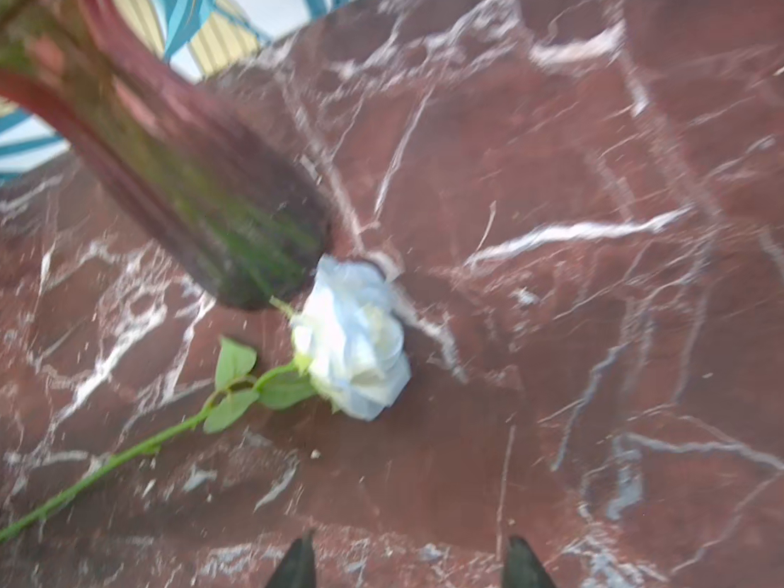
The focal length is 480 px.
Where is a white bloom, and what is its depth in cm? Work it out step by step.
Position in the image: (347, 328)
Edges: (329, 256), (367, 419)
Apparent span = sqrt((367 - 329)^2 + (419 - 256)^2) = 167 px
True span ≈ 8.7 cm
Distance from the camera = focal length * true span / apparent span = 480 * 8.7 / 167 = 25.0 cm
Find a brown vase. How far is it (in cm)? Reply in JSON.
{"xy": [191, 173], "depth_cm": 25.5}
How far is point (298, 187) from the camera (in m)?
0.314
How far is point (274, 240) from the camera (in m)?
0.299
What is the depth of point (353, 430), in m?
0.288
